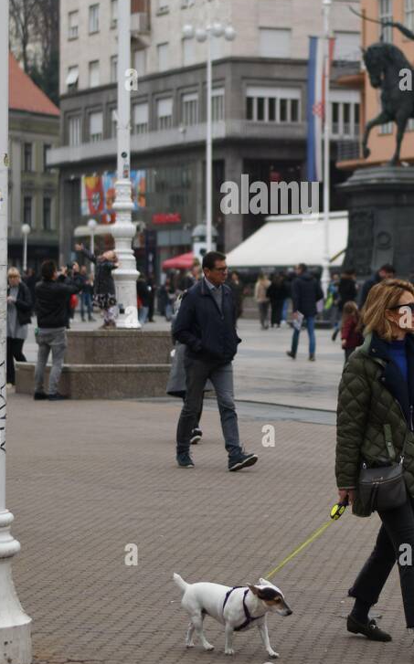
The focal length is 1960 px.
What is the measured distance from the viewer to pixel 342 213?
6708 centimetres

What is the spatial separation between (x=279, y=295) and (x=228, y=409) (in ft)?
129

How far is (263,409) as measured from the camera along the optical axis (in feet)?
77.2

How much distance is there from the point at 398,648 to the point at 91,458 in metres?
8.58

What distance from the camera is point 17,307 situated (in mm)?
29150

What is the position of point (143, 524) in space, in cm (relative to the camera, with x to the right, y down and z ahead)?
(-41, 126, 1286)

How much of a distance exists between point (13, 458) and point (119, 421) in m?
4.55

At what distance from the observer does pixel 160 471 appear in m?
16.2

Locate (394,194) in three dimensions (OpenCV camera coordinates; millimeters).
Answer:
(4008, -2950, 41708)

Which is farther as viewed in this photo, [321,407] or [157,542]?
[321,407]

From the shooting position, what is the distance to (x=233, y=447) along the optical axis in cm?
1623

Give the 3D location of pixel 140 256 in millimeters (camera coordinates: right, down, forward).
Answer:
(-2544, -2893, 74690)

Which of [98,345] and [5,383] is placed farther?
[98,345]

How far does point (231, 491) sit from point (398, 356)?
6190 mm

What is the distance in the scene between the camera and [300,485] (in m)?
15.2

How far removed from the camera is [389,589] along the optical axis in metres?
10.6

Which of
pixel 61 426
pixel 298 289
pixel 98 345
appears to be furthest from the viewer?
pixel 298 289

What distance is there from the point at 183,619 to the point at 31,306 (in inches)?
791

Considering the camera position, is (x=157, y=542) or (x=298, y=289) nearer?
(x=157, y=542)

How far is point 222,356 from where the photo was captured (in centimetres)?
1614

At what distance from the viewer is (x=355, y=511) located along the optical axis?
338 inches

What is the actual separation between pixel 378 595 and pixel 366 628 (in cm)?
21

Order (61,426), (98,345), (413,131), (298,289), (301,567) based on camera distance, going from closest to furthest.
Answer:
(301,567) < (61,426) < (98,345) < (298,289) < (413,131)
